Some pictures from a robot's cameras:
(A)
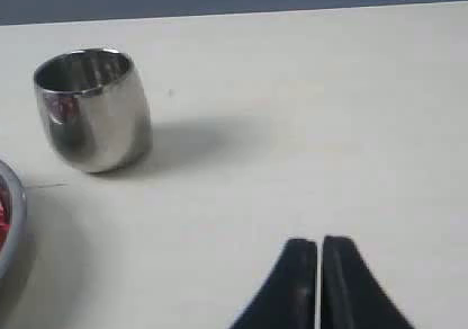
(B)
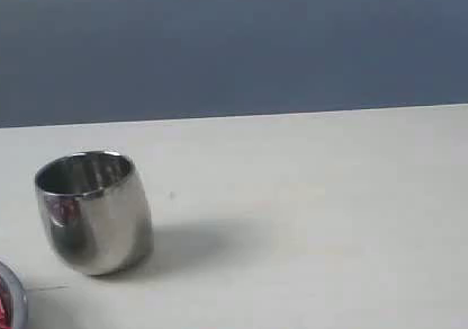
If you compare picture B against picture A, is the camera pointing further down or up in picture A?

Down

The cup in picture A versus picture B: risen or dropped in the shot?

Risen

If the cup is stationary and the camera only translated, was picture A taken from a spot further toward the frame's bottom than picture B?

Yes

